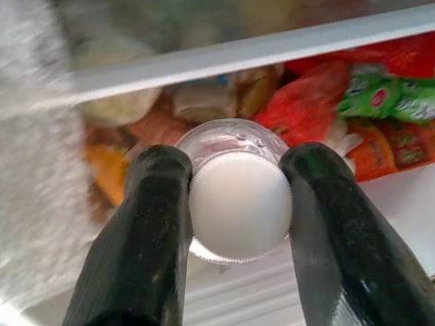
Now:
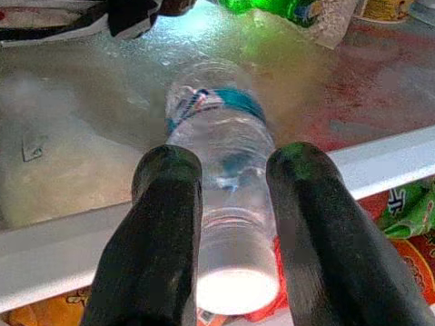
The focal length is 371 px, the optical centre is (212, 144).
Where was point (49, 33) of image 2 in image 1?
out of view
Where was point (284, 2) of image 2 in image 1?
out of view
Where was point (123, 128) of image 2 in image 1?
[140, 32]
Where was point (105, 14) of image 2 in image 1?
out of view
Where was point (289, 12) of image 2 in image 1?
out of view
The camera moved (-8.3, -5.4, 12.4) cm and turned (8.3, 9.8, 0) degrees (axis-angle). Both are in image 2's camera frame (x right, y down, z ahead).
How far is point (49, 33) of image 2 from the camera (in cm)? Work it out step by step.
In image 1: out of view, so can't triangulate
Depth by eye ~ 29.2 cm
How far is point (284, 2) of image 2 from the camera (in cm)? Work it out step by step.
In image 1: out of view, so can't triangulate
Depth by eye ~ 36.6 cm
